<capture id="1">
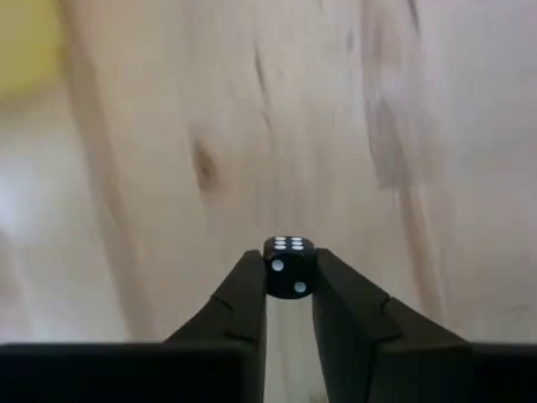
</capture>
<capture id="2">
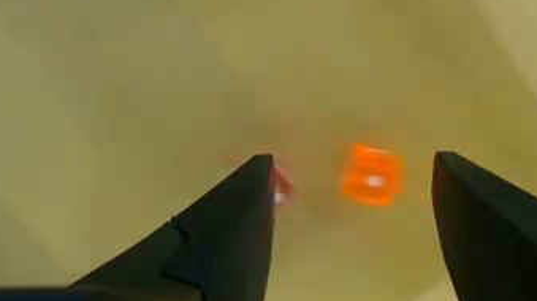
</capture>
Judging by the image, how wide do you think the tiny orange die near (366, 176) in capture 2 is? 1.9 centimeters.
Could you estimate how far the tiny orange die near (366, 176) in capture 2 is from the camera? 15.8 centimeters.
